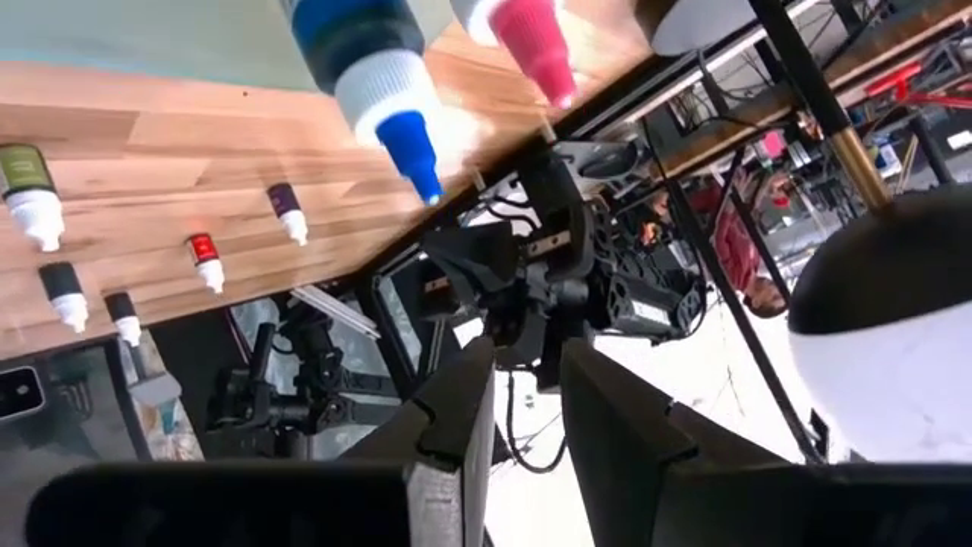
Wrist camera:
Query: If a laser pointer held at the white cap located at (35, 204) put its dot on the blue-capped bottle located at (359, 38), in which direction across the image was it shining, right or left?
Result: Right
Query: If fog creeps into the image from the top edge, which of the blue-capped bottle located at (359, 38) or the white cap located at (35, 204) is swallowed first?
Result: The blue-capped bottle
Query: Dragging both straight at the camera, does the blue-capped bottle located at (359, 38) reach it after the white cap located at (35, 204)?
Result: No
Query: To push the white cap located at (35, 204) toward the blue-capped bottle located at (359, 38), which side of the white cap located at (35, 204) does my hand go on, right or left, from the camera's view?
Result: Left
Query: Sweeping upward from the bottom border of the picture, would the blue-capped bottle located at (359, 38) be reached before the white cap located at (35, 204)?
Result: No
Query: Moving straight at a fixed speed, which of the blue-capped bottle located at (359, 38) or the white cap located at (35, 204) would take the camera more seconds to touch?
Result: The white cap
